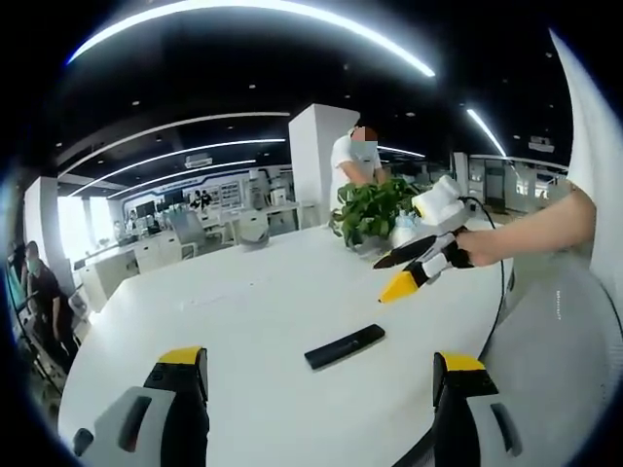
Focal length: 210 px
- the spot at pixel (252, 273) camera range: 70.2 centimetres.
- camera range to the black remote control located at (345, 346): 32.4 centimetres.
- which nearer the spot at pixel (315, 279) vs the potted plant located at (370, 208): The spot at pixel (315, 279).
